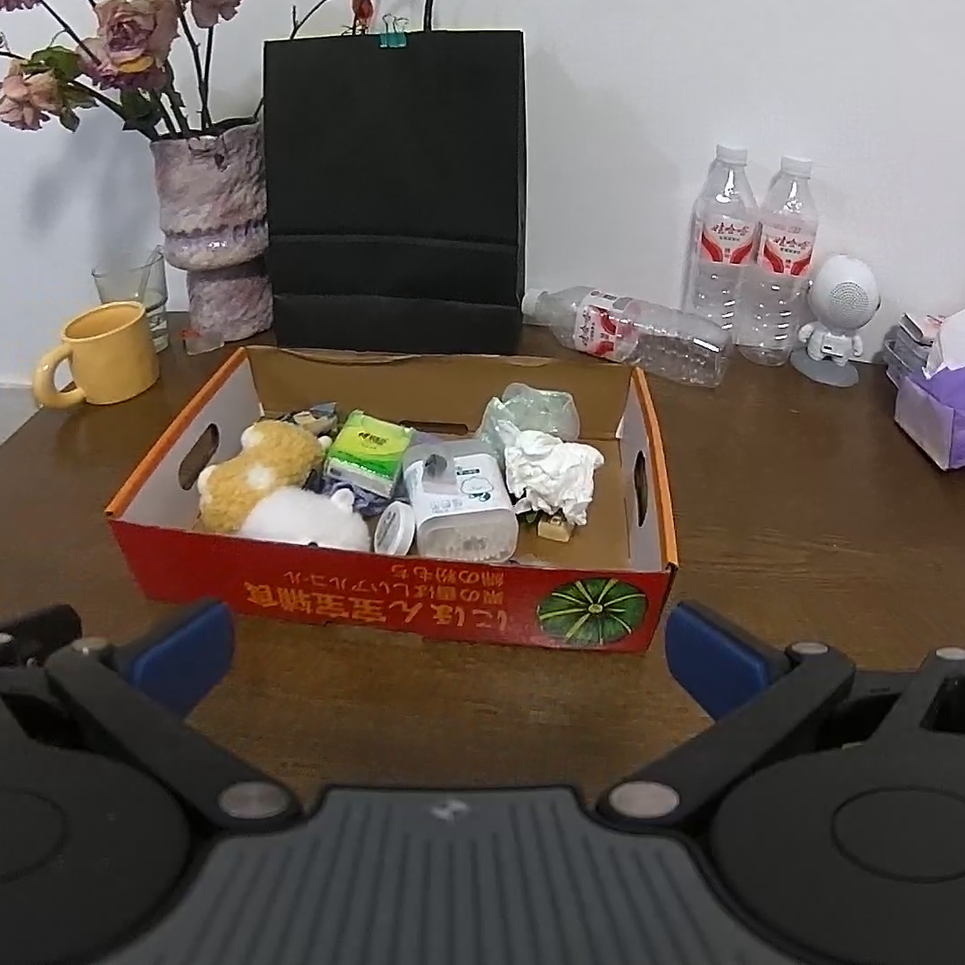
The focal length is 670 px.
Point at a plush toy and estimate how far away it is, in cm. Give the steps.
Pixel: (289, 515)
Opposite edges: (252, 511), (363, 521)
Size in pixels = √((363 − 252)² + (521 − 511)²) = 111 px
True size ≈ 7.1 cm
Distance from the camera = focal length × true size ÷ size in pixels = 670 × 7.1 ÷ 111 = 42.9 cm
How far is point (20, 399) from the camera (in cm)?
101.3
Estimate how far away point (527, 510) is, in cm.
43.9
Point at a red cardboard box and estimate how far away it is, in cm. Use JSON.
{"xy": [596, 592], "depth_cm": 33.7}
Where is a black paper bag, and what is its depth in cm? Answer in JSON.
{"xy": [394, 137], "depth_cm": 56.8}
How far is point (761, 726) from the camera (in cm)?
6.7
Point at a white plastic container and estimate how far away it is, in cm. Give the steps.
Pixel: (458, 495)
Opposite edges: (412, 512), (508, 493)
Size in pixels = √((508 − 412)² + (512 − 493)²) = 98 px
True size ≈ 6.2 cm
Distance from the camera = focal length × true size ÷ size in pixels = 670 × 6.2 ÷ 98 = 42.4 cm
